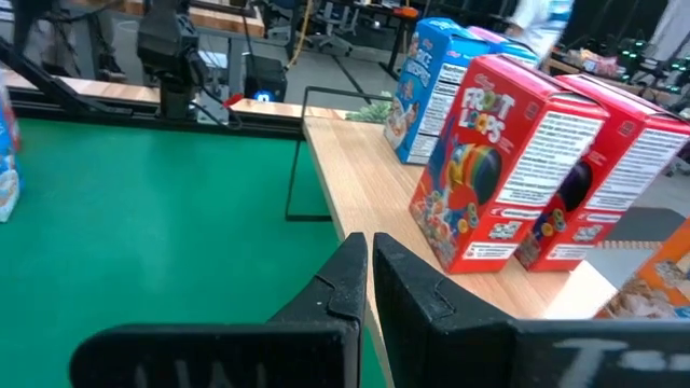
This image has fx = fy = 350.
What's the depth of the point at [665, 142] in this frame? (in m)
Maybe 0.196 m.
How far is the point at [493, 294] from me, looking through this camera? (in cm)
Somewhere near 22.2 cm.
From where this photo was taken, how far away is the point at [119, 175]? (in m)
0.462 m or so.
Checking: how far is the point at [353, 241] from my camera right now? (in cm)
The depth is 9.6 cm.
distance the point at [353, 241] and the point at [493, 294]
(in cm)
The distance is about 16.5 cm.
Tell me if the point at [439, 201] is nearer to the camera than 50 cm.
yes
